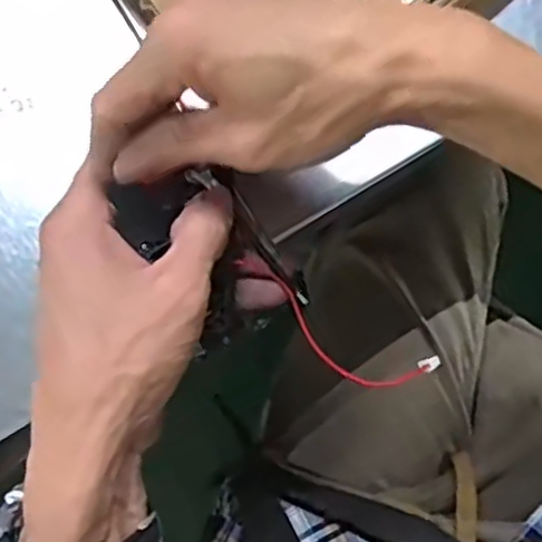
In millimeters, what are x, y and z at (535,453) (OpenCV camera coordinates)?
(171, 117, 495)

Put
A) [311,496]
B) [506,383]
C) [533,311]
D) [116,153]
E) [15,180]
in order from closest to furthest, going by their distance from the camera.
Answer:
[116,153] → [15,180] → [311,496] → [506,383] → [533,311]

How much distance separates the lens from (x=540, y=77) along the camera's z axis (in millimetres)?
262

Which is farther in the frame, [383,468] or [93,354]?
[383,468]

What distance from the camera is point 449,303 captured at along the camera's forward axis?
0.519m

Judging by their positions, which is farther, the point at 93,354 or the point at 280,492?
the point at 280,492

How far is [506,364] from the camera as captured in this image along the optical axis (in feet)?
1.792

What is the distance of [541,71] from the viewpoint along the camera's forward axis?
0.864ft

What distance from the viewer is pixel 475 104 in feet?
0.852

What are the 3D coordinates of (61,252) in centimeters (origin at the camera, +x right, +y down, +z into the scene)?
(-8.4, -0.7, 28.6)

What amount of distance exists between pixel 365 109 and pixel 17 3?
0.219m

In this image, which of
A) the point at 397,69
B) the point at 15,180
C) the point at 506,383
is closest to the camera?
the point at 397,69

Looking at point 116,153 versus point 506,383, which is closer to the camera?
point 116,153

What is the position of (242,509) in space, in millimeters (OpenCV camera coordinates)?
(-20, 163, 511)

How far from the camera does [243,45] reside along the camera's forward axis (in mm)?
247

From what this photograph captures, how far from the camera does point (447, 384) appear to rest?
1.681ft

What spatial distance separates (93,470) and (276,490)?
253 mm

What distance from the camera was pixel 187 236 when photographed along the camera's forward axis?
29.1cm

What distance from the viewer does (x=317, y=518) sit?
47.5 cm

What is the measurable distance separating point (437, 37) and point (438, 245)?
0.272 m

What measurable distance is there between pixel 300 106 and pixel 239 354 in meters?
0.306

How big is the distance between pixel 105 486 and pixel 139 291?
7.3 cm

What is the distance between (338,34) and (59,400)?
0.552ft
